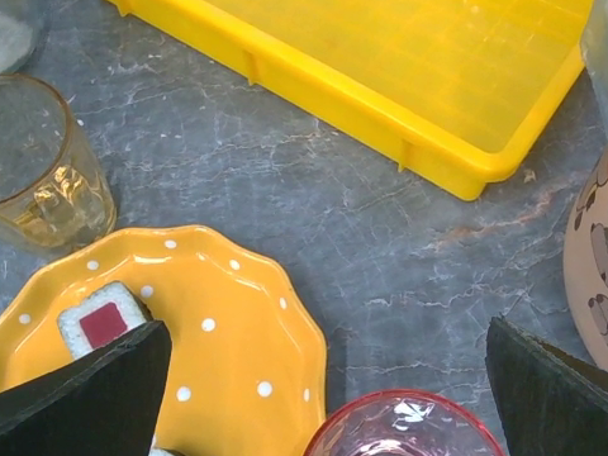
### In the frame, is the yellow tray at [421, 51] to the right or to the left of the dotted yellow plate at [241, 416]?
Options: left | right
right

### From the yellow tray at [421, 51], is the dotted yellow plate at [241, 416] down or up in the frame?
Options: down | up
down

